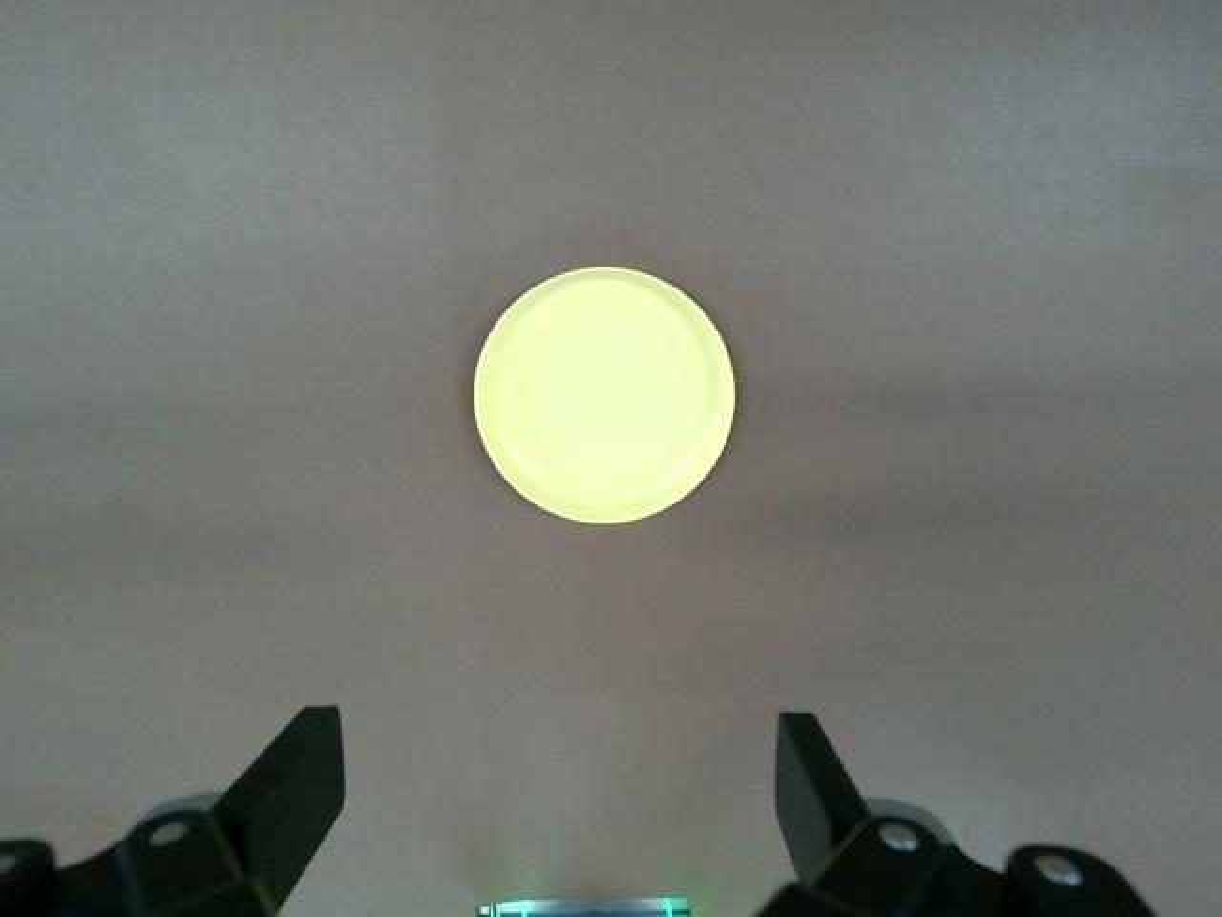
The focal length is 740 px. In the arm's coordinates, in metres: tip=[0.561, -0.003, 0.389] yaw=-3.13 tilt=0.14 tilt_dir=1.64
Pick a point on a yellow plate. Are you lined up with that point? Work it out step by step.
Yellow plate: at (604, 373)
Spot straight below the gripper: (590, 406)
Error right in the image ~ 0.010 m
Error up in the image ~ 0.024 m
Image right, in the arm's axes = (cos(yaw), sin(yaw)) = (cos(-3.13), sin(-3.13)) = (-1.000, -0.012)
Image up, in the arm's axes = (-sin(yaw), cos(yaw)) = (0.012, -1.000)
Move = error right * image right + error up * image up = 0.010 * (-1.000, -0.012) + 0.024 * (0.012, -1.000) = (-0.010, -0.024) m
New position = tip + move = (0.561, -0.003) + (-0.010, -0.024) = (0.551, -0.027) m
Distance to move = sqrt((-0.010)**2 + (-0.024)**2) = 0.026 m
Lined up (within 0.02 m)? 0.026 >= 0.02, so no
